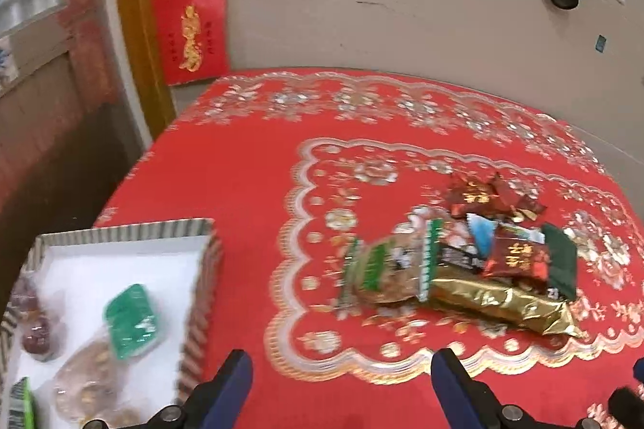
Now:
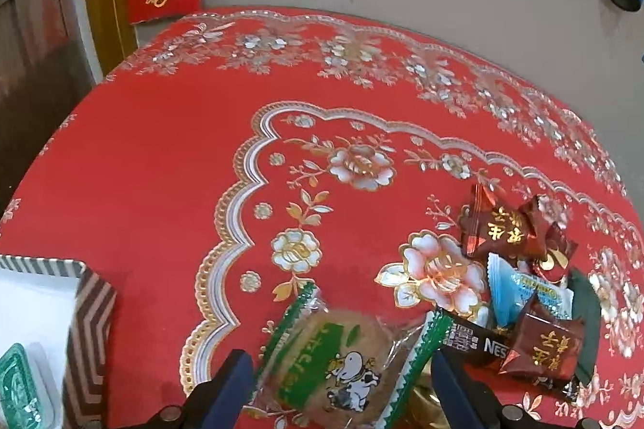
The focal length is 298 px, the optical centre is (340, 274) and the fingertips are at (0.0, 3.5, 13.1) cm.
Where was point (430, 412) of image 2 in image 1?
[446, 288]
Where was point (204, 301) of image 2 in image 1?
[286, 250]
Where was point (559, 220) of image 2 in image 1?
[530, 194]
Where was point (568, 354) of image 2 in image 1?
[535, 259]
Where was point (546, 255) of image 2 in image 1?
[514, 211]
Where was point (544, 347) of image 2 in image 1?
[513, 254]
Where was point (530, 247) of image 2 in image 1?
[498, 205]
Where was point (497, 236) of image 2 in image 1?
[471, 200]
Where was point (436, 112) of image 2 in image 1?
[423, 133]
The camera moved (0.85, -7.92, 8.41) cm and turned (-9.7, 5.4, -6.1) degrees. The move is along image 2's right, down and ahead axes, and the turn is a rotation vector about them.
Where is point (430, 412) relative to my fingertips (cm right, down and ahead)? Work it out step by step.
In image 1: (446, 288)
Lens distortion: too large to triangulate
Estimated depth: about 11.9 cm
Right of the camera: about 4.0 cm
Down from the camera: about 6.2 cm
From the fingertips = (right, down, depth) - fingertips = (4.0, 6.2, 11.9) - (0.0, 3.5, 13.1) = (4.0, 2.7, -1.2) cm
Between the fingers? no
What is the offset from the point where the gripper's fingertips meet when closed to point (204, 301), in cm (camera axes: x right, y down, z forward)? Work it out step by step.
In image 1: (286, 250)
Lens distortion: small
With the camera's turn undone = (286, 250) rotated by (9.7, -5.4, 6.1) degrees = (260, 189)
Disparity in y = 189 - 301 = -112 px
Pixels from centre = 189 - 274 = -85 px
Depth = (focal length * move down - pixels from centre * move ahead) / disparity = (298 * (-7.92) - (-85) * 8.41) / (-112) = (-2360.16 - (-714.85)) / (-112) = -1645.31 / (-112) = 14.7 cm
Right of the camera: about -7.2 cm
Down from the camera: about 1.4 cm
From the fingertips = (right, down, depth) - fingertips = (-7.2, 1.4, 14.7) - (0.0, 3.5, 13.1) = (-7.2, -2.1, 1.6) cm
Between the fingers? no
